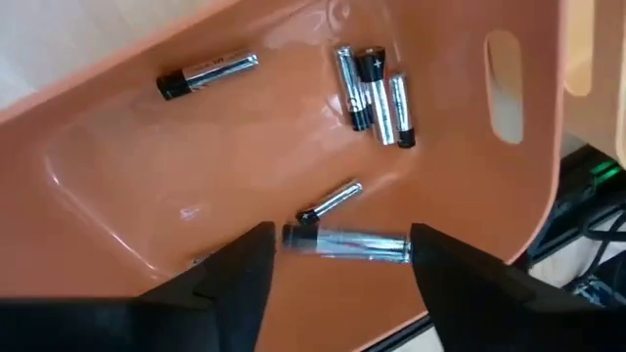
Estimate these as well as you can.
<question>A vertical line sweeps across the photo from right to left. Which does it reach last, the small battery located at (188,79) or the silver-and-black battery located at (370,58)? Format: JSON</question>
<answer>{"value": "the small battery"}</answer>
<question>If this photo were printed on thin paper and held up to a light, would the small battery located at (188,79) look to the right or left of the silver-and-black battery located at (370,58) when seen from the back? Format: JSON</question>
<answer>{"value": "right"}</answer>
